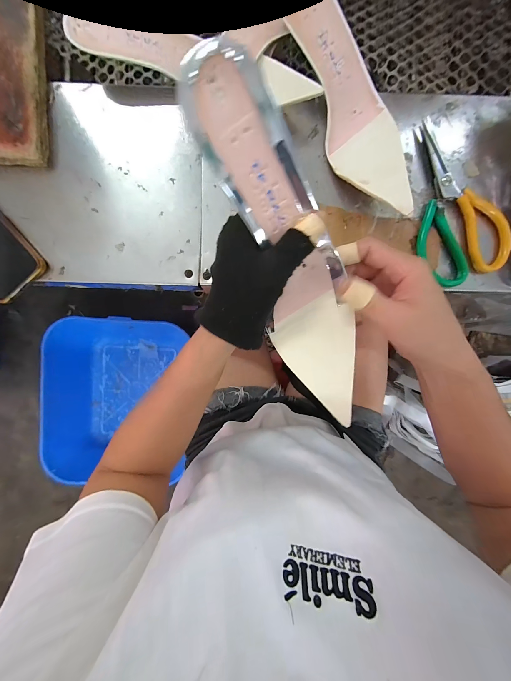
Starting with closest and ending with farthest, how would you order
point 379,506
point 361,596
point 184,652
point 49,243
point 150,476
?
point 184,652 < point 361,596 < point 379,506 < point 150,476 < point 49,243

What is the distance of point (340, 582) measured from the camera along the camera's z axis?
0.150m

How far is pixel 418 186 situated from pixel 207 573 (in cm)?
42.7

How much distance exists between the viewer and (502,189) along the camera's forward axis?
0.310m

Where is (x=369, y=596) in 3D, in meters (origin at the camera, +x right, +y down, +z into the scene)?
(0.067, 0.150, 0.144)

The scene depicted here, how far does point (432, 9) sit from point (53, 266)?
0.568 m

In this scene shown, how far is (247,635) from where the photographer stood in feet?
0.424

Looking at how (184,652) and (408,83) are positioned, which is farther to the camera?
(408,83)

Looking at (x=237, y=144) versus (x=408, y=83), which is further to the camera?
(x=408, y=83)

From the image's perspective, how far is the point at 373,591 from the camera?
146mm

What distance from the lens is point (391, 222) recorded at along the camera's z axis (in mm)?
303

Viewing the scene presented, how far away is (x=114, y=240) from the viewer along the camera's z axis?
1.011 feet

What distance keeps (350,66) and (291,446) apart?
0.424 m

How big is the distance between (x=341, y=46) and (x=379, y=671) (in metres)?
0.499

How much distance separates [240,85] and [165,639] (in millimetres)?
302

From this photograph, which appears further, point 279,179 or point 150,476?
point 150,476

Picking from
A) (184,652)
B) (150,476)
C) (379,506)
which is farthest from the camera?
(150,476)

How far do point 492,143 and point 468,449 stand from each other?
1.261ft

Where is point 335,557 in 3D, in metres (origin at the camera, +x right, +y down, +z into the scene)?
(0.052, 0.140, 0.159)

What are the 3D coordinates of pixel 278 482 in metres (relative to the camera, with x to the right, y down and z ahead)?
(0.019, 0.117, 0.203)

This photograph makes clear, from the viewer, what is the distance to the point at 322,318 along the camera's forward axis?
22.1 centimetres

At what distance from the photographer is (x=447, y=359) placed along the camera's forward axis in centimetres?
19.3

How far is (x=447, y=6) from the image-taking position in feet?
0.995
